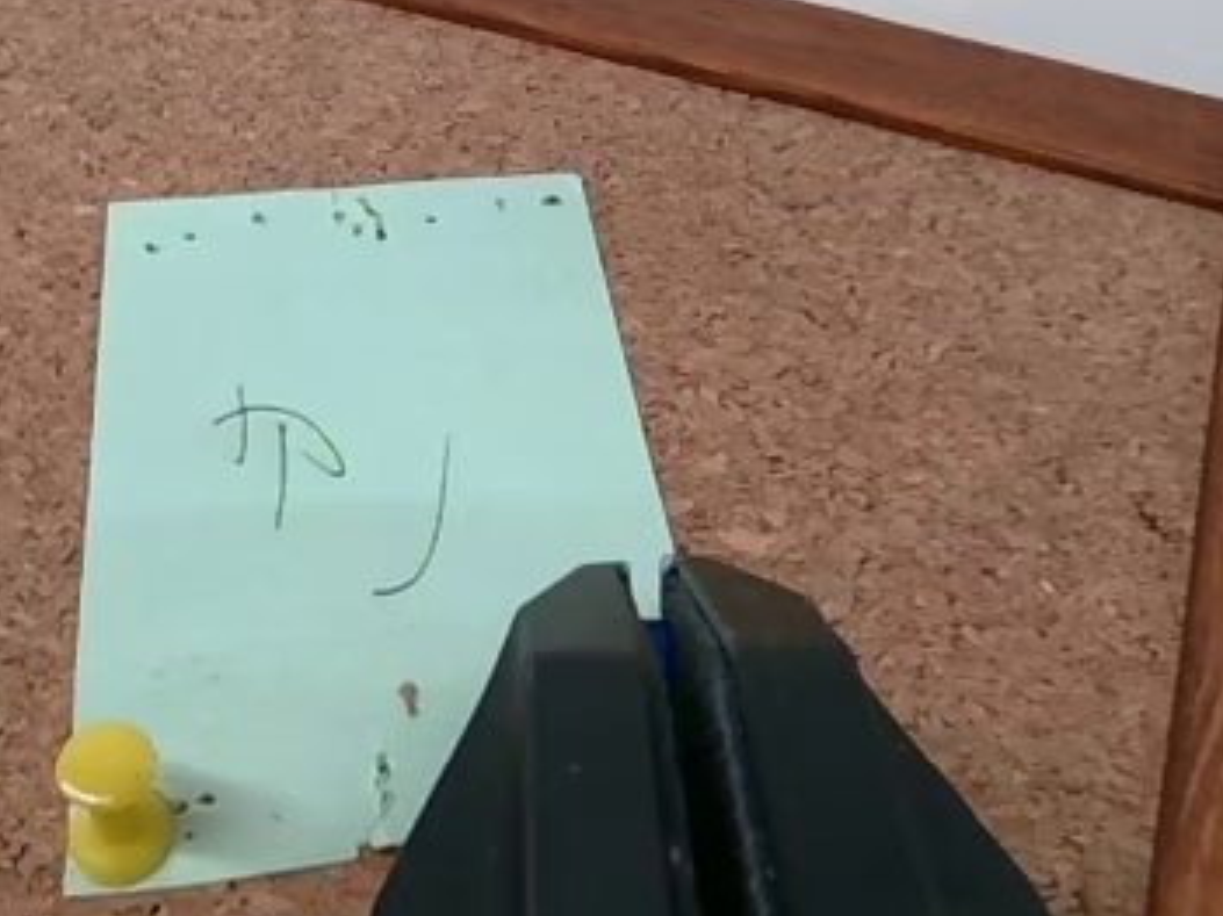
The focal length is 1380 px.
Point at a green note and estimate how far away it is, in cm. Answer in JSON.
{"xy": [371, 503], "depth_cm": 12.3}
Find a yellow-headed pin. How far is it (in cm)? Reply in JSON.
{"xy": [113, 778], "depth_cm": 9.4}
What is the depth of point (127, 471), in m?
0.12
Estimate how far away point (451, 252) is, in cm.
14.3
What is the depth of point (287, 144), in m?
0.15
